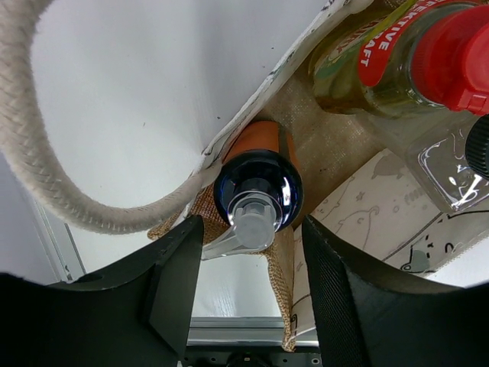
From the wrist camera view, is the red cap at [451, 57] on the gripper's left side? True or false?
False.
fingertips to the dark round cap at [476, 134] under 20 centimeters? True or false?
True.
